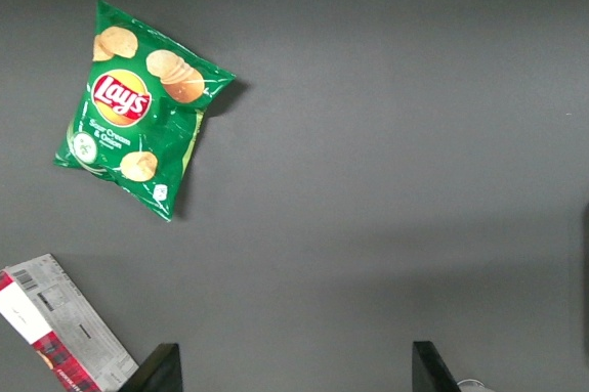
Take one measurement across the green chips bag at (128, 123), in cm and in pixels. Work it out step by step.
Physical span ≈ 18.7 cm
Endpoints: (104, 179), (167, 37)
Span in the image = √((167 - 104)² + (179 - 37)²) = 155 px
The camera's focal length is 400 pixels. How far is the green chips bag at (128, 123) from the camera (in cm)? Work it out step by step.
Distance = focal length × physical span / span in the image = 400 × 18.7 / 155 = 48.3 cm
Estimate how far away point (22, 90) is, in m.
0.513
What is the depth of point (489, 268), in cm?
54.0
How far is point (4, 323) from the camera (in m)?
0.573
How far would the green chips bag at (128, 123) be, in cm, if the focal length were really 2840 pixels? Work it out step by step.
Distance = focal length × physical span / span in the image = 2840 × 18.7 / 155 = 342.6 cm
